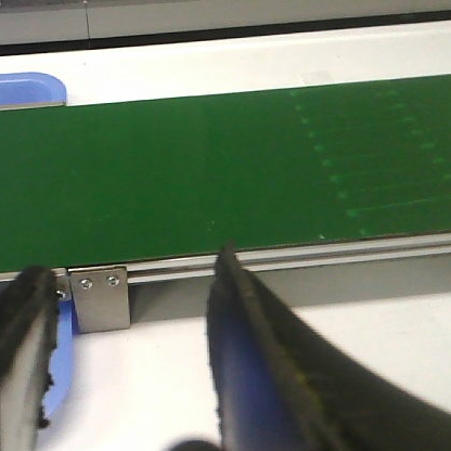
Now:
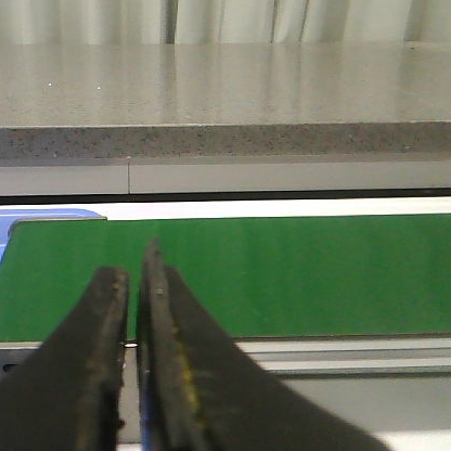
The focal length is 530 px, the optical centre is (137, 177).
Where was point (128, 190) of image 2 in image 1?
[87, 35]
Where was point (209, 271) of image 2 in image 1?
[171, 170]
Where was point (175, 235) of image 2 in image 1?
[136, 123]
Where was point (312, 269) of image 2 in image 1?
[274, 161]
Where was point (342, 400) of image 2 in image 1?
[292, 277]
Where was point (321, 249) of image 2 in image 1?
[285, 134]
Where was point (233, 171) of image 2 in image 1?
[202, 10]
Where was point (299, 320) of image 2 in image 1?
[257, 228]
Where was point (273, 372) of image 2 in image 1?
hidden
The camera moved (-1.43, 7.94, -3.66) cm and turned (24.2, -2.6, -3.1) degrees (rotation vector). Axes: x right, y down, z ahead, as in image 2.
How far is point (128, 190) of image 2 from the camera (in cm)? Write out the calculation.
Same point in image 1: (87, 35)
Lens distortion: small
Without the rotation = (87, 35) rotated by (-24.2, 2.6, 3.1) degrees = (114, 261)
Shift in y = 261 − 190 = 71 px
Pixels from centre = 261 − 177 = 84 px
Depth = (focal length × move down − pixels from centre × move ahead) / shift = (530 × 7.94 − 84 × (-3.66)) / 71 = (4208.2 − (-307.44)) / 71 = 4515.64 / 71 = 63.6 cm
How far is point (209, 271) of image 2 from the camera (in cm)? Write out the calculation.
Same point in image 1: (171, 170)
Lens distortion: small
Without the rotation = (171, 170) rotated by (-24.2, 2.6, 3.1) degrees = (194, 410)
Shift in y = 410 − 271 = 139 px
Pixels from centre = 410 − 177 = 233 px
Depth = (focal length × move down − pixels from centre × move ahead) / shift = (530 × 7.94 − 233 × (-3.66)) / 139 = (4208.2 − (-852.78)) / 139 = 5060.98 / 139 = 36.4 cm
